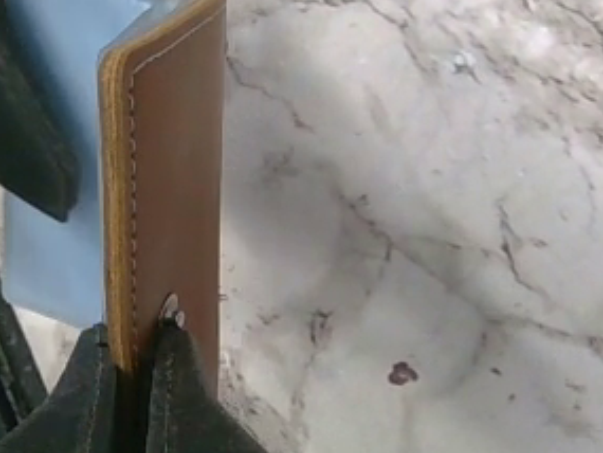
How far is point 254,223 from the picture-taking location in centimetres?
31.3

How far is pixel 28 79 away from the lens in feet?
0.633

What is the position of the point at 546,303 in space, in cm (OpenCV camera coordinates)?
(7.4, 2.4, 26.5)

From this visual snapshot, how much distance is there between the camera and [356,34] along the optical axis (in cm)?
30.4

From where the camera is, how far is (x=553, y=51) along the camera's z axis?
27.4 cm

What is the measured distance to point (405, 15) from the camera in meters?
0.297

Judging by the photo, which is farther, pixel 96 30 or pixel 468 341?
pixel 468 341

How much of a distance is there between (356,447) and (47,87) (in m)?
0.162

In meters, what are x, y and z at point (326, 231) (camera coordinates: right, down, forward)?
(0.008, 0.002, 0.300)

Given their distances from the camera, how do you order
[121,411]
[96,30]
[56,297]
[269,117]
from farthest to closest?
[269,117] > [56,297] > [96,30] > [121,411]

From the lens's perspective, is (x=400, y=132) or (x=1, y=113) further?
(x=400, y=132)

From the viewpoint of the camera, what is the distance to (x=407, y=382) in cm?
28.1

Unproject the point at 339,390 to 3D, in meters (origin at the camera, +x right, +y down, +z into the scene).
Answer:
(0.013, 0.057, 0.291)

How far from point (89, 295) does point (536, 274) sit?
138 mm

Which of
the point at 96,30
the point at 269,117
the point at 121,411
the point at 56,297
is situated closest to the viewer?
the point at 121,411

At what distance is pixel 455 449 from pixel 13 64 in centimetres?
17.9

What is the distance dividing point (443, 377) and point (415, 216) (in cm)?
5.4

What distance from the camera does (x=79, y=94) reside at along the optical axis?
19.3 cm

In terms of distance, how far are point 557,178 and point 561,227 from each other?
0.015m

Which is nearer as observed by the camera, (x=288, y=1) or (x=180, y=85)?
(x=180, y=85)

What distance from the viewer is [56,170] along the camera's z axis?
19.3 cm

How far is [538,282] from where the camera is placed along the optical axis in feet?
0.877

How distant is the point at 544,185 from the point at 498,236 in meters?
0.021
